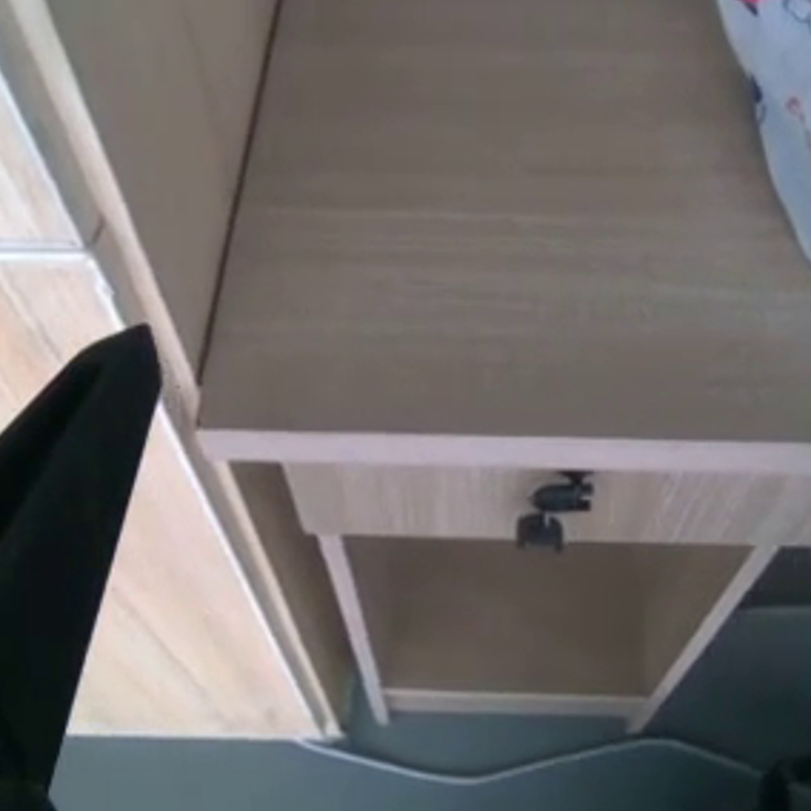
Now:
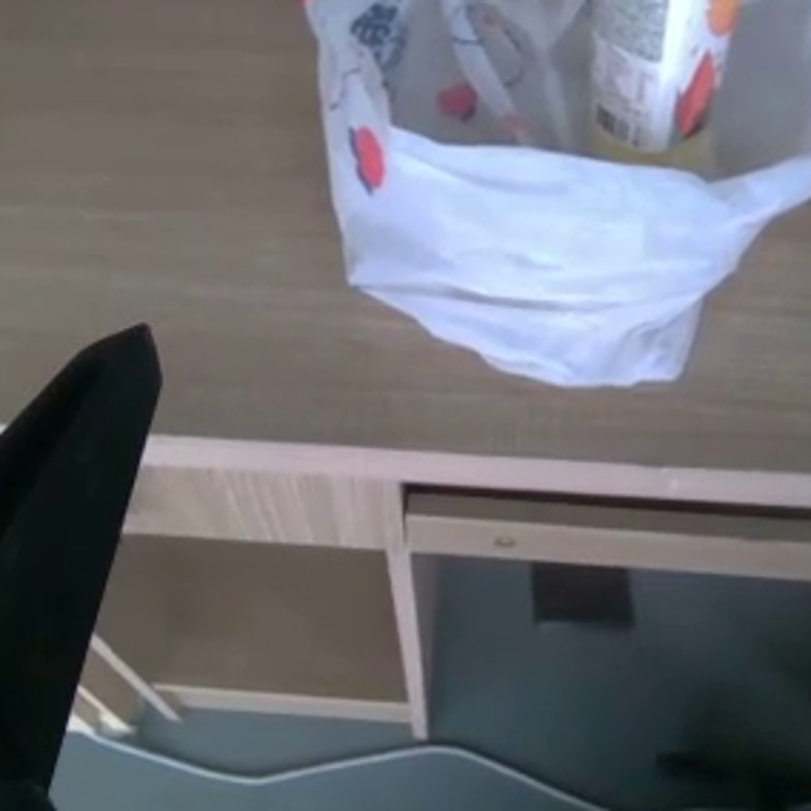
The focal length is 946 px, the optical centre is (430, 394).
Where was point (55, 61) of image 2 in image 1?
[423, 63]
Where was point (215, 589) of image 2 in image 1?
[426, 592]
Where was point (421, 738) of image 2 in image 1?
[635, 731]
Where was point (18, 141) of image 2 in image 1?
[418, 146]
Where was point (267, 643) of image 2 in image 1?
[486, 644]
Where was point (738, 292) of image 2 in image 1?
out of view
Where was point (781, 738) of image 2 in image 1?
out of view
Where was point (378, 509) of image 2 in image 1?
out of view
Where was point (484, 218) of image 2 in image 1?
out of view
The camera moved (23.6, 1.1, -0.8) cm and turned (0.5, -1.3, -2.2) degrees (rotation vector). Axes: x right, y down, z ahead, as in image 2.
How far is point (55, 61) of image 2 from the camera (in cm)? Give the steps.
In image 1: (423, 63)
Lens distortion: small
With the camera's turn undone = (423, 63) rotated by (-0.5, 1.3, 2.2) degrees = (457, 73)
Shift in x = 457 - 55 = 402 px
Pixels from centre = 457 - 430 = 27 px
Depth = (focal length × move right - pixels from centre × move ahead) / shift = (946 × 23.6 - 27 × (-0.8)) / 402 = (22325.6 - (-21.6)) / 402 = 22347.2 / 402 = 55.6 cm
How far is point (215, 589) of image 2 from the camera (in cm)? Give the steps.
In image 1: (426, 592)
Lens distortion: small
With the camera's turn undone = (426, 592) rotated by (-0.5, 1.3, 2.2) degrees = (440, 601)
Shift in x = 440 - 215 = 225 px
Pixels from centre = 440 - 430 = 10 px
Depth = (focal length × move right - pixels from centre × move ahead) / shift = (946 × 23.6 - 10 × (-0.8)) / 225 = (22325.6 - (-8)) / 225 = 22333.6 / 225 = 99.3 cm
